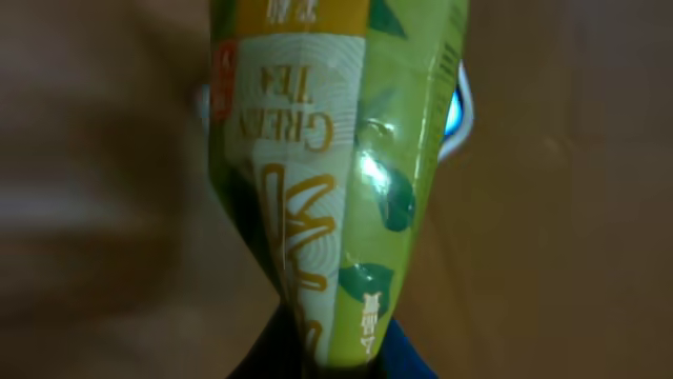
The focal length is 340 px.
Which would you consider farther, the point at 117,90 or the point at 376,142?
the point at 117,90

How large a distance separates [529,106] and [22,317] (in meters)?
0.31

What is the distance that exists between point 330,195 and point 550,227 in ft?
0.95

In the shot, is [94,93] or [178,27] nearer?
[94,93]

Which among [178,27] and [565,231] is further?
[565,231]

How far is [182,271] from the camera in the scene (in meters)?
0.17

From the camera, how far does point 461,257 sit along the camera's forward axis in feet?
1.16

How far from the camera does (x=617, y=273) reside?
268 millimetres

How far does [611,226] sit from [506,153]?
9.2 cm

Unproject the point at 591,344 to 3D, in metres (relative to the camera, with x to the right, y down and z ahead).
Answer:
(0.244, 0.148, 0.319)

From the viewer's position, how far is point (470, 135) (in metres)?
0.29

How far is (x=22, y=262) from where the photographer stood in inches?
5.31

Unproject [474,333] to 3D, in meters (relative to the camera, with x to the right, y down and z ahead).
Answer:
(0.156, 0.160, 0.374)

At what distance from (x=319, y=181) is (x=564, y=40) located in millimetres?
230

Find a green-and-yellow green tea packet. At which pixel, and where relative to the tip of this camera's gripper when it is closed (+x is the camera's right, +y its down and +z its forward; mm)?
(314, 158), offset (-3, -40, -35)

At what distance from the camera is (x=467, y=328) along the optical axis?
36.4 cm

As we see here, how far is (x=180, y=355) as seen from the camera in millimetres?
174

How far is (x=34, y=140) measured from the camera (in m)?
0.14
